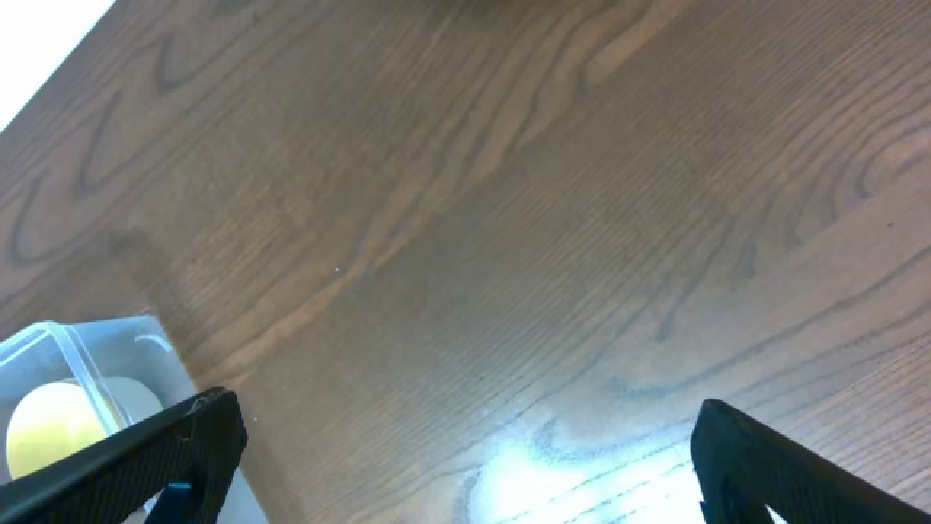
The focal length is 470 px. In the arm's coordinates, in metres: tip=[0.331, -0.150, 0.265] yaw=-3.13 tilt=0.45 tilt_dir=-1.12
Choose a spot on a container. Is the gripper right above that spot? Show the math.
Container: pixel (111, 357)
Spot straight below the gripper: (535, 296)
Gap right in the image ~ -0.340 m
Gap up in the image ~ -0.053 m
Image right, in the arm's axes = (cos(yaw), sin(yaw)) = (cos(-3.13), sin(-3.13)) = (-1.000, -0.012)
Image up, in the arm's axes = (-sin(yaw), cos(yaw)) = (0.012, -1.000)
Move = gap right * image right + gap up * image up = -0.340 * (-1.000, -0.012) + (-0.053) * (0.012, -1.000) = (0.339, 0.057) m
New position = tip + move = (0.331, -0.150) + (0.339, 0.057) = (0.670, -0.093) m
Length of the move = sqrt(0.339**2 + 0.057**2) = 0.344 m
Lined up (within 0.02 m)? 0.344 >= 0.02, so no
